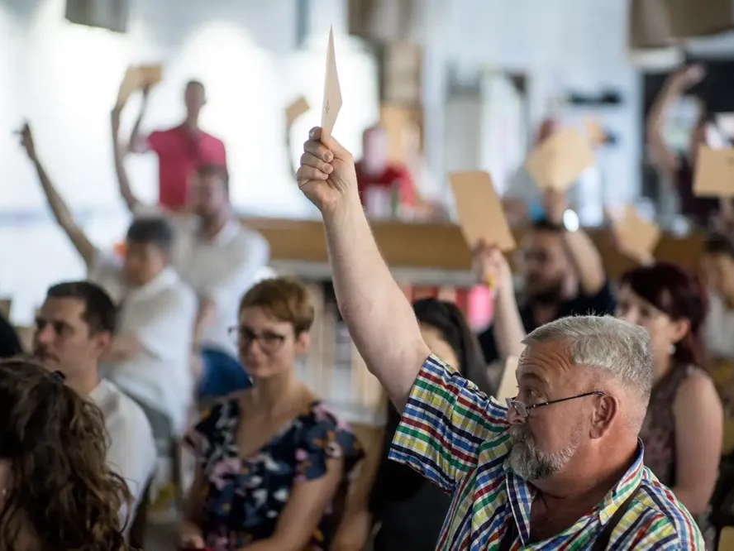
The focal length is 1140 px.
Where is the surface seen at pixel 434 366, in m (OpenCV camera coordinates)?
(0.11, 0.14, 1.77)

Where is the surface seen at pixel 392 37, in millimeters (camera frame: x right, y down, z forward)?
(120, -1135, 5425)

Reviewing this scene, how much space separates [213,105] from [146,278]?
444 cm

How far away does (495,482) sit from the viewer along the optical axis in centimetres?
166

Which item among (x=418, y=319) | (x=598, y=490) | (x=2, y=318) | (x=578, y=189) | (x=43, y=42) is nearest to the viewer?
(x=598, y=490)

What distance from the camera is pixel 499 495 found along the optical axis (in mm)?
1646

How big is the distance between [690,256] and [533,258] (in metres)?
2.60

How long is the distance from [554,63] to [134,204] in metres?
8.54

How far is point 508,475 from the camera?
5.38ft

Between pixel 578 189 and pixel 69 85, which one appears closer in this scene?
pixel 69 85

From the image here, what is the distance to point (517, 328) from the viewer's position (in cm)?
285

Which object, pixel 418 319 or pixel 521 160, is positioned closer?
pixel 418 319

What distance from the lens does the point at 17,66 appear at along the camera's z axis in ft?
20.0

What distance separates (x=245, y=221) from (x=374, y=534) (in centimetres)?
465

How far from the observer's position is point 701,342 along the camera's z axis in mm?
2855

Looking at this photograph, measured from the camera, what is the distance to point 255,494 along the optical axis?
2507 mm

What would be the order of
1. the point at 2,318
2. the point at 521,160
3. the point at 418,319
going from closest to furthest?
the point at 418,319, the point at 2,318, the point at 521,160

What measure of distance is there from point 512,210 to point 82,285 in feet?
16.7

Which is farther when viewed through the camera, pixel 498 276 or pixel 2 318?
pixel 2 318

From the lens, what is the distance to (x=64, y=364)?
108 inches

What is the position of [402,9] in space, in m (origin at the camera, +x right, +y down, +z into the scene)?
(0.17, -1.26, 5.39)

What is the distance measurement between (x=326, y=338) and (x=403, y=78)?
478 centimetres

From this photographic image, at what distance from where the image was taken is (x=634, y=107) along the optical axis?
13.1 metres
